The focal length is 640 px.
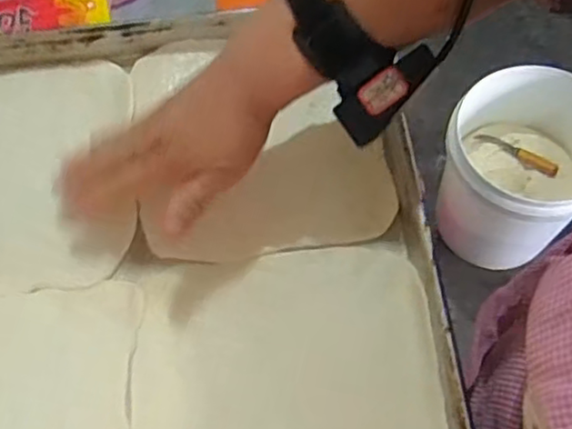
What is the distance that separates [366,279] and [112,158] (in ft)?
0.621

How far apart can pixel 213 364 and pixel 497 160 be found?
1.063 metres

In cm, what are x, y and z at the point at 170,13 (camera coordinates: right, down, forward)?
(-13.8, -24.1, 78.3)

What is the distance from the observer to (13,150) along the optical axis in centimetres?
49.2

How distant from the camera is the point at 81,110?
50.3 centimetres

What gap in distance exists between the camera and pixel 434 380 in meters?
0.412

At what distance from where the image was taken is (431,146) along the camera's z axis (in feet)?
5.163

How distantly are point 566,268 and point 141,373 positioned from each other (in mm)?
266

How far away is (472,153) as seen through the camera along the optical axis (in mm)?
1341

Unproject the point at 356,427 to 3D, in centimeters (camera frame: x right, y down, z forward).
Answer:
(4.5, 13.6, 40.2)

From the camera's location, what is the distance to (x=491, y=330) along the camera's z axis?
0.725 meters

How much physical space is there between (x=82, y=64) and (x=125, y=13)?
0.262 m

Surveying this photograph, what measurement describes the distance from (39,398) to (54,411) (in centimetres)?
1.3

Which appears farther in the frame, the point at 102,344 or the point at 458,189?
the point at 458,189

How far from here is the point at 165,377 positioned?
41.4cm

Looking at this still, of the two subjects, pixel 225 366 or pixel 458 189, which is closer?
pixel 225 366

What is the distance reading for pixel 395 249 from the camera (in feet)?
1.450

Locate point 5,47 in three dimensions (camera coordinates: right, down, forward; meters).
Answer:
(-0.221, -0.131, 0.518)

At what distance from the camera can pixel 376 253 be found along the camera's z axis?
17.42 inches

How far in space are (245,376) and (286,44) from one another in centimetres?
21.1

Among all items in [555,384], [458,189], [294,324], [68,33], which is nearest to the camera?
[555,384]

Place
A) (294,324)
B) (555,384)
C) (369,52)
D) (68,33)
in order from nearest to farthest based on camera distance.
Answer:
1. (555,384)
2. (369,52)
3. (294,324)
4. (68,33)

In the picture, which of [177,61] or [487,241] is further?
[487,241]
